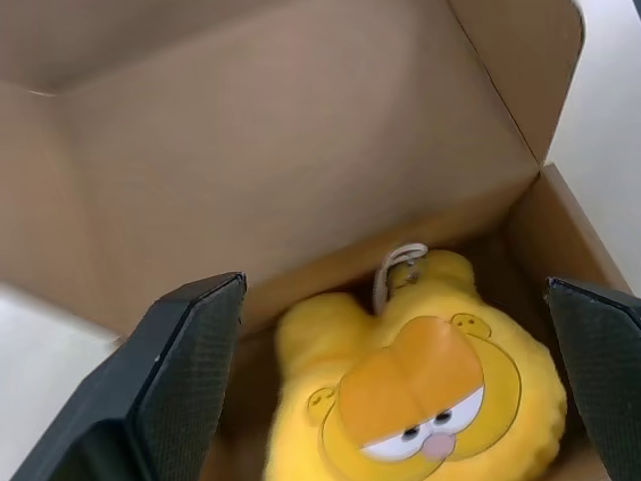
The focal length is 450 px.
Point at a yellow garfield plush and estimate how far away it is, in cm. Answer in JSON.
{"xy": [421, 413], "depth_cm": 14.8}
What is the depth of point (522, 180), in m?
0.18
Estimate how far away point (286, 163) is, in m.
0.20
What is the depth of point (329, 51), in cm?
20.9
